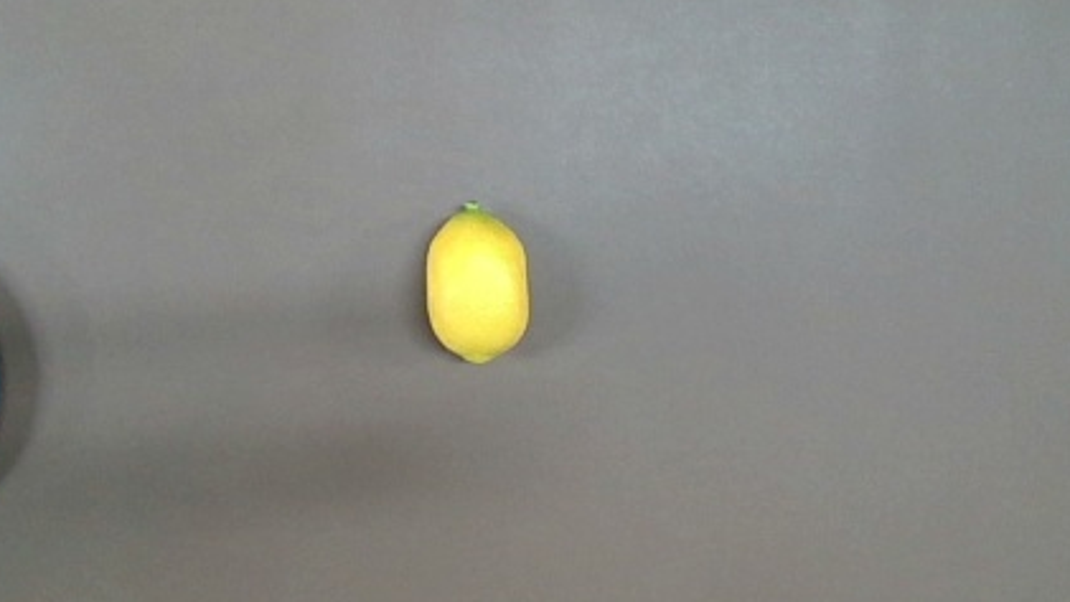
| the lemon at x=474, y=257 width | 2.2 inches |
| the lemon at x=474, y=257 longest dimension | 3.5 inches |
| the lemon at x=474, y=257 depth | 21.6 inches |
